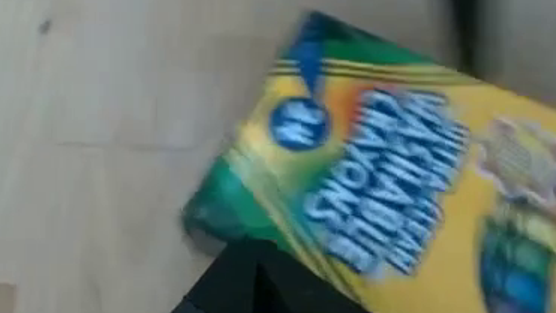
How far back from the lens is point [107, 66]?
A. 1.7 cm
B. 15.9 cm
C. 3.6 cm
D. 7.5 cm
B
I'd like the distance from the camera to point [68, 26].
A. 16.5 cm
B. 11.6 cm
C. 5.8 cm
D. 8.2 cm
A
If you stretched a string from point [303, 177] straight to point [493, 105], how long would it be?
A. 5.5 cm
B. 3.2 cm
A
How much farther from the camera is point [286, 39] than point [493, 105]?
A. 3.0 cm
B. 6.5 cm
A
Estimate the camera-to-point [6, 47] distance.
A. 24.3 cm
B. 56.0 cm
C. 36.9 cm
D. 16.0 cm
D
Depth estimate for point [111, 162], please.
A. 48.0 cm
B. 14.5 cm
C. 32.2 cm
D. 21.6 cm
B
